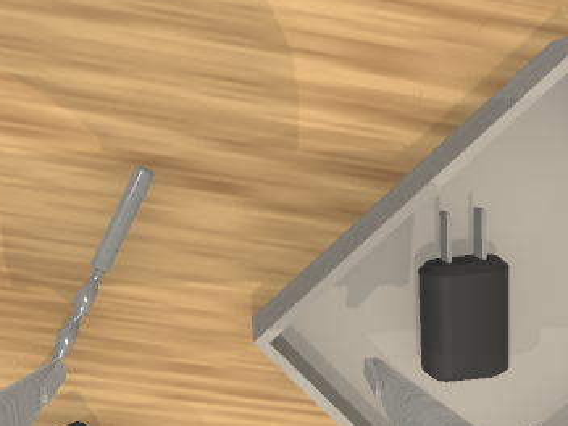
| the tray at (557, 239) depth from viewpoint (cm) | 19.2 |
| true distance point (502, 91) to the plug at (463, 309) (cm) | 7.9 |
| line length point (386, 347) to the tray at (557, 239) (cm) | 7.8 |
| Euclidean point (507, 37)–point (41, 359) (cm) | 21.3 |
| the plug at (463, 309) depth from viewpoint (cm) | 17.4 |
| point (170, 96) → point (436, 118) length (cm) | 9.8 |
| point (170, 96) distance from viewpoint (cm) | 17.3 |
